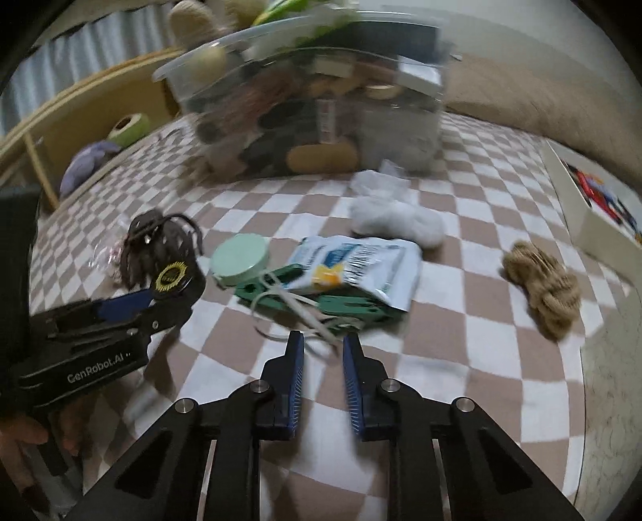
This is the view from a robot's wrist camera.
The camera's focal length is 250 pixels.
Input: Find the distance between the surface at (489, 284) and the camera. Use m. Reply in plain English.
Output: The camera sees the surface at (489, 284) at a depth of 0.148 m.
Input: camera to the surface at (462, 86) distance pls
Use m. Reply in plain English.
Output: The surface at (462, 86) lies at roughly 0.450 m from the camera.
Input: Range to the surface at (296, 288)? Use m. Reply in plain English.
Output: Along the camera's viewing axis, the surface at (296, 288) is 0.148 m out.
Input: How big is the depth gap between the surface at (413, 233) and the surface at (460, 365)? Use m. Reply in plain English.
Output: In this image, the surface at (413, 233) is behind the surface at (460, 365) by roughly 0.048 m.
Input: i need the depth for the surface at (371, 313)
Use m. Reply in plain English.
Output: The distance between the lens and the surface at (371, 313) is 0.126 m.
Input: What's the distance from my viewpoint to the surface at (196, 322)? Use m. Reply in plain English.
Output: From the viewpoint of this photo, the surface at (196, 322) is 0.156 m away.
